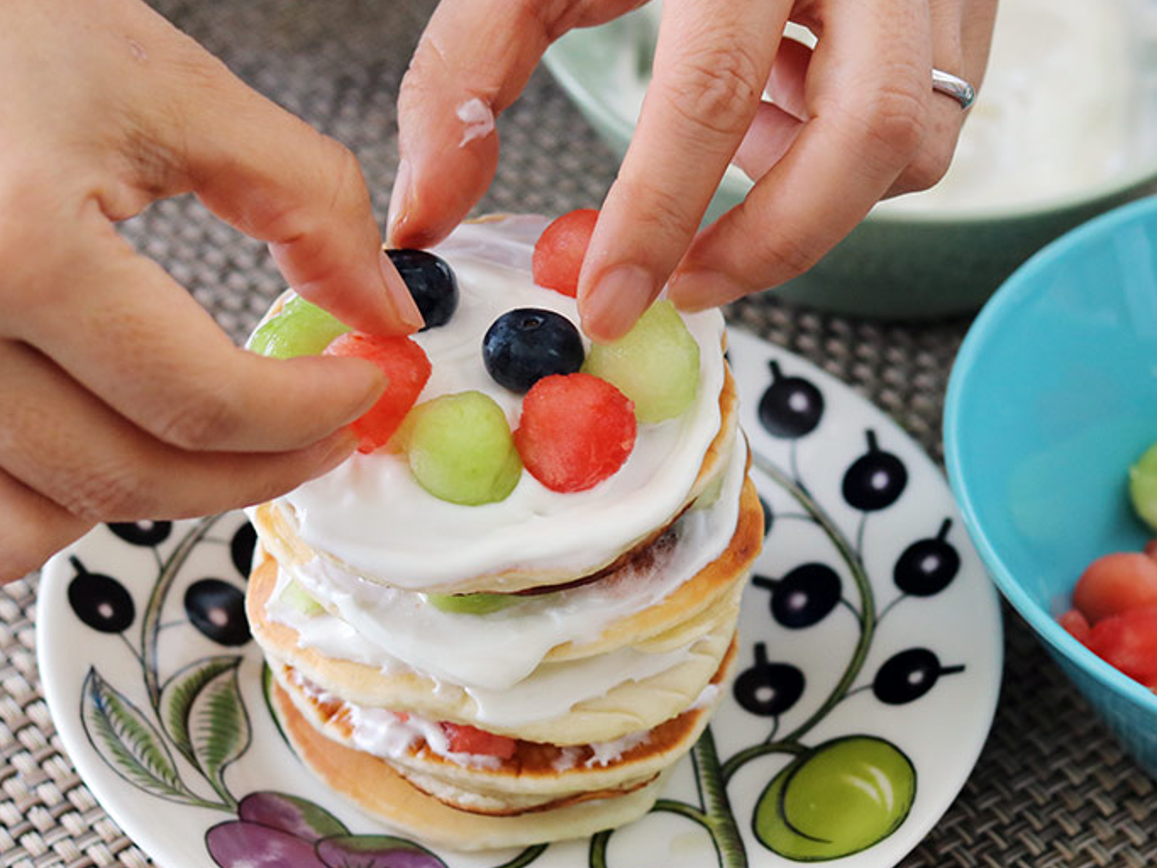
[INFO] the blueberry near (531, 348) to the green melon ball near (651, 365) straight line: 2.3 cm
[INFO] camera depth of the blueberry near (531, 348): 40.0 cm
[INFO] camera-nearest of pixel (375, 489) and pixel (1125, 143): Pixel (375, 489)
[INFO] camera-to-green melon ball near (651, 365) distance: 40.5 cm
